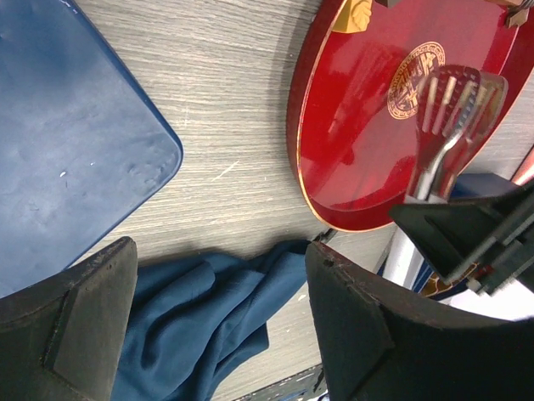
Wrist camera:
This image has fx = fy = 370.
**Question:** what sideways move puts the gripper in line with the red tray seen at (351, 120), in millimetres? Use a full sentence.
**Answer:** The lateral offset of the red tray seen at (351, 120) from the gripper fingertips is 112 millimetres to the right.

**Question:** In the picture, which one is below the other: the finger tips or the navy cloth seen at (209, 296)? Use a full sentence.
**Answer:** In the picture, the navy cloth seen at (209, 296) is below the finger tips.

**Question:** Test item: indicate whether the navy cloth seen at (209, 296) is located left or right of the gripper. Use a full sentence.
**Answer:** The navy cloth seen at (209, 296) lies to the gripper's left.

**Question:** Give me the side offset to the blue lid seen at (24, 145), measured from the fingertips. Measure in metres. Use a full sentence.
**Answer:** Taken left-right from the claw, the blue lid seen at (24, 145) is located 0.105 metres to the left.

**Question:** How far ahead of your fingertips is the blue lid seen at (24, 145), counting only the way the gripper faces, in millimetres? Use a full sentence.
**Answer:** The approach depth from the fingertips to the blue lid seen at (24, 145) is about 64 millimetres.

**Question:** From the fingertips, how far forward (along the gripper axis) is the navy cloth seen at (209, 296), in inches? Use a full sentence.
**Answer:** The forward distance from the fingertips along the gripper's axis to the navy cloth seen at (209, 296) is 2.1 inches.

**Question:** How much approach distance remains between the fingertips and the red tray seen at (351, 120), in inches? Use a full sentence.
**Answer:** Depth-wise, along the approach, the red tray seen at (351, 120) lies in front of the fingers by 6.9 inches.

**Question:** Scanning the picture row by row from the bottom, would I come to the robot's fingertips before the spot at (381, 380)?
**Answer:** No.

